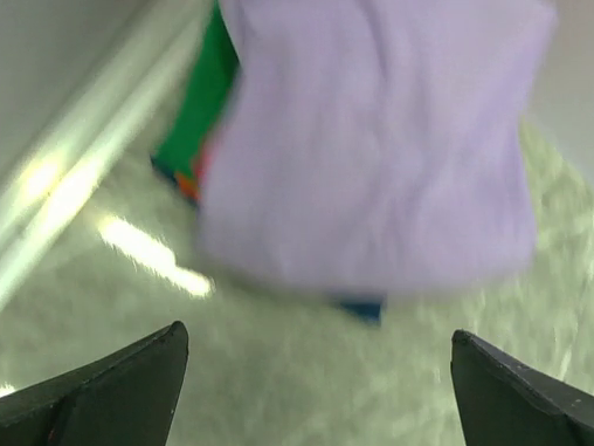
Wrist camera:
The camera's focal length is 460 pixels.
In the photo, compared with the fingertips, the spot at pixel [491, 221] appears higher.
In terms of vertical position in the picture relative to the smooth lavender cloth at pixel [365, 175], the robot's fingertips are further down.
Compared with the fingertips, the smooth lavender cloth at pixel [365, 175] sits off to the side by 0.8 inches right.
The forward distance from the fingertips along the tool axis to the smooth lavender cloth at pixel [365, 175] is 4.8 inches.
